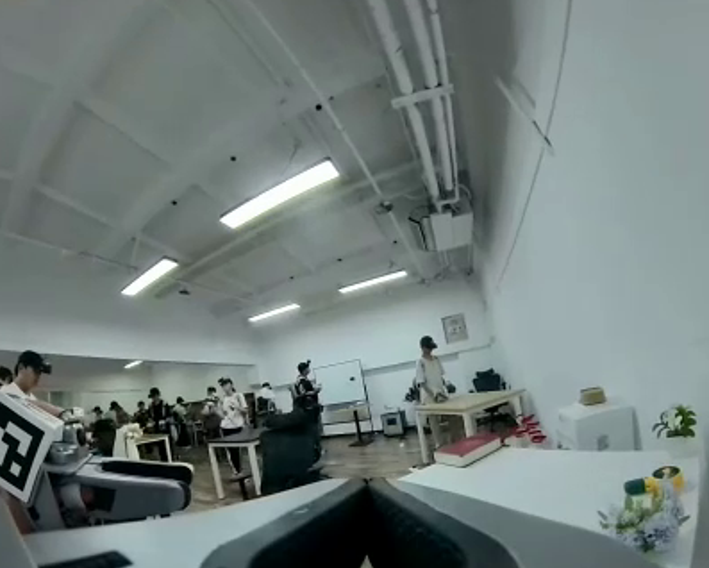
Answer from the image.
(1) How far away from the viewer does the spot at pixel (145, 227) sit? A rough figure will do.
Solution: 3.4 m
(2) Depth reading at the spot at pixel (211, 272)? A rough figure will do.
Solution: 4.5 m
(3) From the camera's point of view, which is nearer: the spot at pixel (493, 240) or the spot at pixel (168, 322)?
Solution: the spot at pixel (493, 240)
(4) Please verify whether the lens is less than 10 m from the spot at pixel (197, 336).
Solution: yes
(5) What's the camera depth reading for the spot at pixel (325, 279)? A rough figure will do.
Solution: 5.7 m
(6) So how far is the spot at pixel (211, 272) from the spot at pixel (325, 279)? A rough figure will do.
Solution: 2.3 m
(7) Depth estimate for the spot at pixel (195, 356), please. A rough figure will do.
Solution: 5.1 m
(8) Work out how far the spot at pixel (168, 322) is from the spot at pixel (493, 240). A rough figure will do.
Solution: 6.0 m
